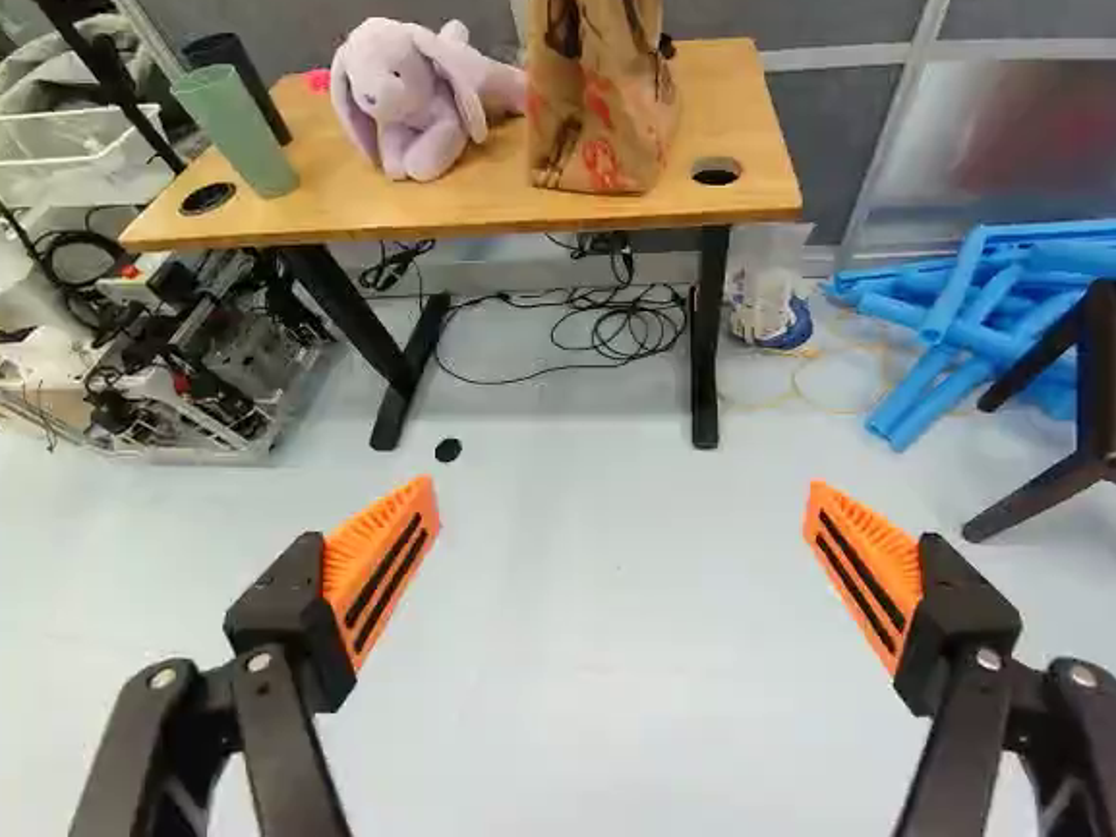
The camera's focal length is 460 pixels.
teleop here, will the lilac plush rabbit @ (412, 97) fit between the pads at 5.7 inches open?
Answer: No.
which is nearer, the brown paper bag @ (600, 53) or the table @ (735, 93)
Answer: The brown paper bag.
